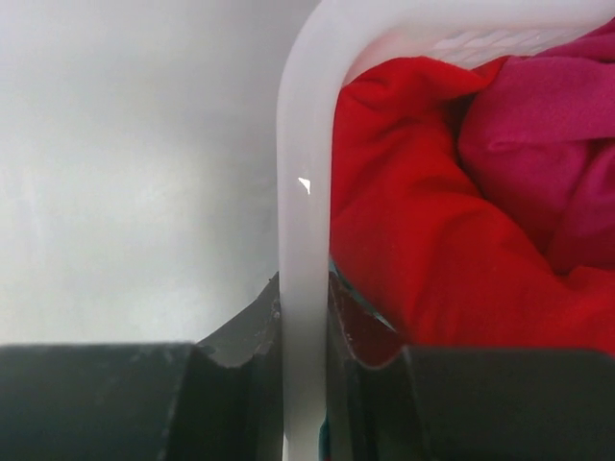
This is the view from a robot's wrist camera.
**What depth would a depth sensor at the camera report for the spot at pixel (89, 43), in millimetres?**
167 mm from the camera.

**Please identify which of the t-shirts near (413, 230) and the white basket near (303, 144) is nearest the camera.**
The white basket is closer.

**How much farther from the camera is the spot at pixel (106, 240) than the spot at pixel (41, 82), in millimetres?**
26 mm, approximately.

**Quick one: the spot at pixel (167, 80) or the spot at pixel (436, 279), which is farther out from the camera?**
My answer is the spot at pixel (167, 80).

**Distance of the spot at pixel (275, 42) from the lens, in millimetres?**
It's about 183 mm away.

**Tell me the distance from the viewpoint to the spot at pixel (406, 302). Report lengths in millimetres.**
About 136 mm.

